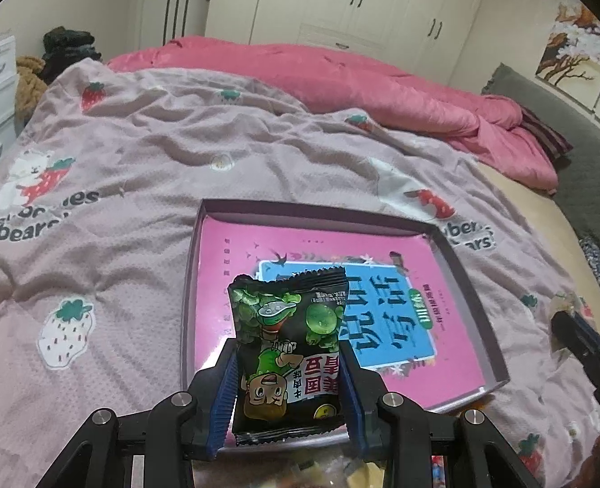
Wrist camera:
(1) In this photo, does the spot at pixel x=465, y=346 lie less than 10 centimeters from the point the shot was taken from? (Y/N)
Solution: N
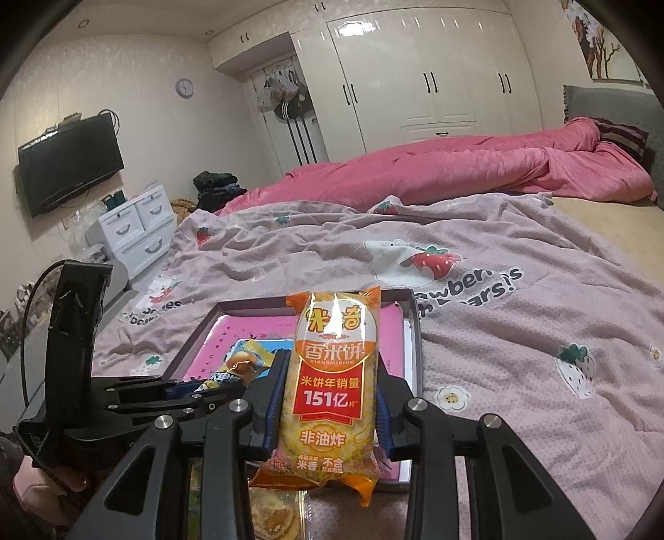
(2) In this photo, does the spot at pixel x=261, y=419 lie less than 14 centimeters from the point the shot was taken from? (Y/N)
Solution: Y
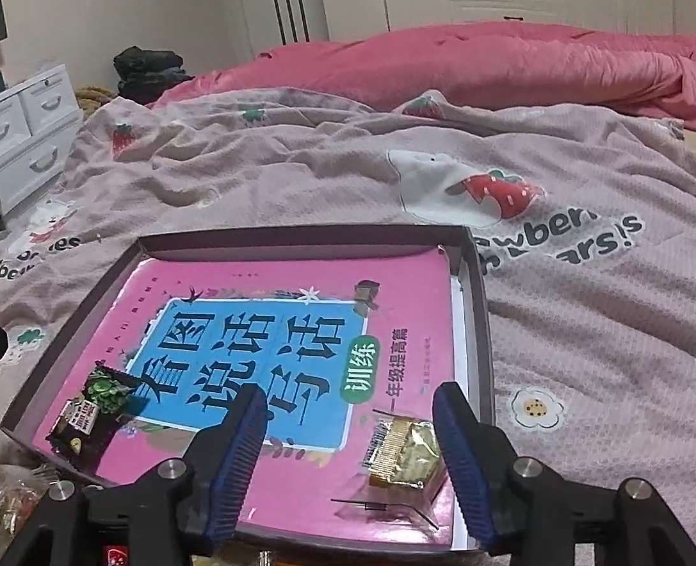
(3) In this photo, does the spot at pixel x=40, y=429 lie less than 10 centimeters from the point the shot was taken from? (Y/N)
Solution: N
